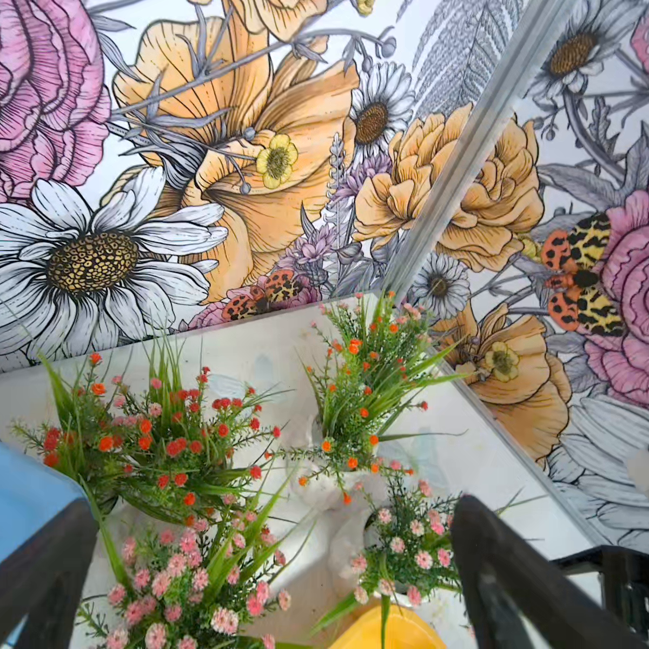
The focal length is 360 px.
The side of the gripper that the potted gypsophila at (x=150, y=447) is on is the left.
In the gripper's forward direction, the gap from the tips to the potted gypsophila at (x=150, y=447) measures 14.5 centimetres.
